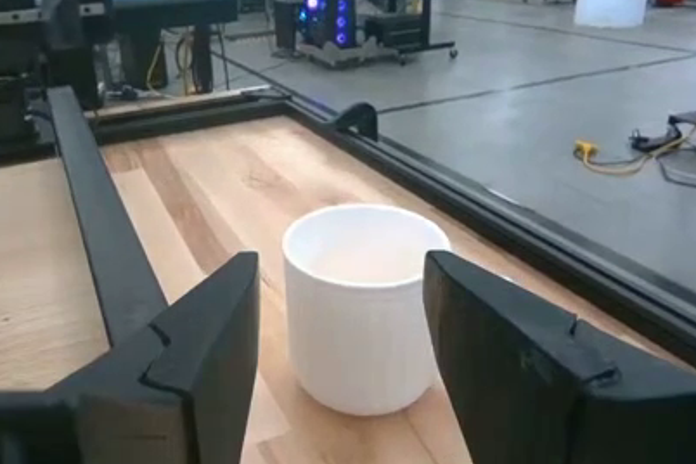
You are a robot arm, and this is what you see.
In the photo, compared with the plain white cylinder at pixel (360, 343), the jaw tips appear higher.
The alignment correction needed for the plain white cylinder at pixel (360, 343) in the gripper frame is 3 centimeters right and 12 centimeters down.
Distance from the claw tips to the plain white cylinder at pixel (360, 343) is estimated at 19 centimeters.
